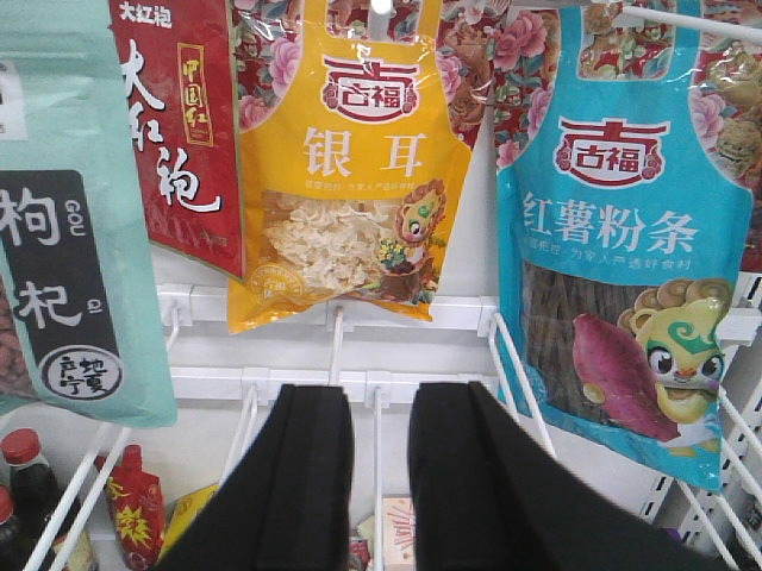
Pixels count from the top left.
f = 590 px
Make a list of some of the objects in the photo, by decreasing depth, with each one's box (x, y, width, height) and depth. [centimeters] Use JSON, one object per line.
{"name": "beige box", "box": [382, 496, 34, 75], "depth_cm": 68.1}
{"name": "yellow snack packet", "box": [160, 484, 58, 75], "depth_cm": 67.2}
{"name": "red snack packet", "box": [105, 445, 60, 126], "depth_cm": 63.5}
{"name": "white metal display hook", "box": [218, 383, 40, 104], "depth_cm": 62.4}
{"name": "dark glass bottle", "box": [0, 428, 98, 143], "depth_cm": 57.0}
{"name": "white metal display hook", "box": [165, 303, 15, 49], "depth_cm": 52.9}
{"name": "white metal display hook", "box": [327, 306, 17, 79], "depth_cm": 52.2}
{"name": "white metal display hook", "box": [488, 313, 69, 145], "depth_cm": 51.6}
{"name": "blue food bag", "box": [495, 5, 257, 485], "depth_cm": 41.8}
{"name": "yellow snack packet", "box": [229, 0, 242, 333], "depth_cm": 41.1}
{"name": "red snack packet", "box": [108, 0, 136, 277], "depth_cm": 38.1}
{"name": "white metal display hook", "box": [622, 5, 140, 39], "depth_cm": 34.1}
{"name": "light green food bag", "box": [0, 0, 176, 427], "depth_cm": 23.3}

